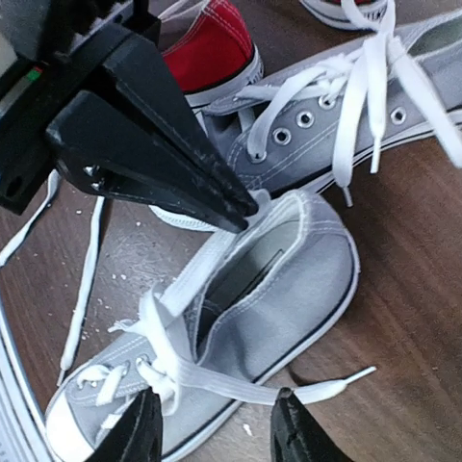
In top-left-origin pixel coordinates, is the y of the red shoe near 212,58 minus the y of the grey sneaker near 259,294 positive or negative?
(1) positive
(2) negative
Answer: (2) negative
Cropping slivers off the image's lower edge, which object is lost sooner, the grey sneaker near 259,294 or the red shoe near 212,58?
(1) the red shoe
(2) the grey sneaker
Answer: (2) the grey sneaker
